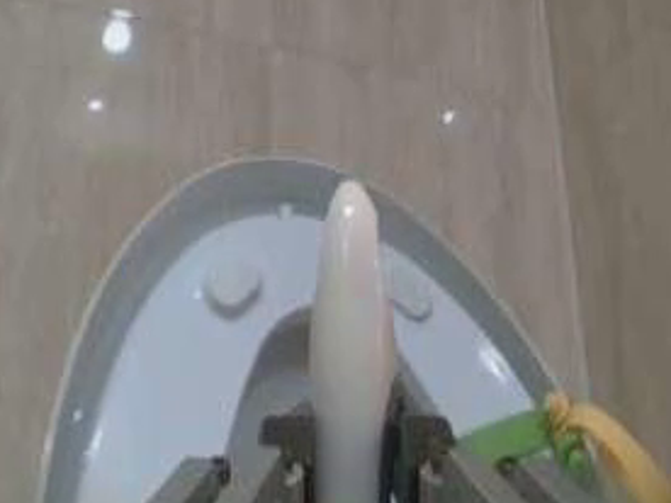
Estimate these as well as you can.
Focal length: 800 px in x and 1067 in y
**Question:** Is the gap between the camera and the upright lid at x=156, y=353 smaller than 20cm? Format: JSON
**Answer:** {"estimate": false}

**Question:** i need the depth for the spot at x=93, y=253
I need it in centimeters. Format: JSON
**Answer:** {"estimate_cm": 82.6}

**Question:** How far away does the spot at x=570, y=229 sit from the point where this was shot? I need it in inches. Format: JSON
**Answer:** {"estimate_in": 43.4}

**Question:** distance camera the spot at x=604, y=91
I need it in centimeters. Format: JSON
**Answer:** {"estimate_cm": 107.7}

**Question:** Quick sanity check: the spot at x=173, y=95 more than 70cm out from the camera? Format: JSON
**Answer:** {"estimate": true}

